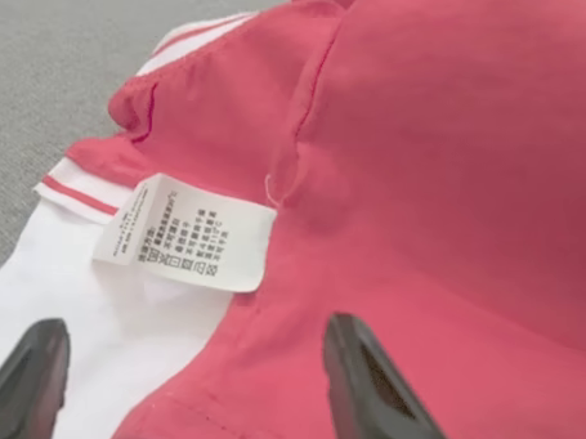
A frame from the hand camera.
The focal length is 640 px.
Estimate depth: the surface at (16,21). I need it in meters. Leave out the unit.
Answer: 0.396
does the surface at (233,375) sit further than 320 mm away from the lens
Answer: No
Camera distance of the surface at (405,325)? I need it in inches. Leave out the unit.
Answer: 6.2
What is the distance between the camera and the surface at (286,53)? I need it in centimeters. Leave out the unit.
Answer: 19.0
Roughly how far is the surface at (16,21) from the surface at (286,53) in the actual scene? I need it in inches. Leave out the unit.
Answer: 11.1
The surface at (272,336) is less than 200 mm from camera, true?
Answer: Yes
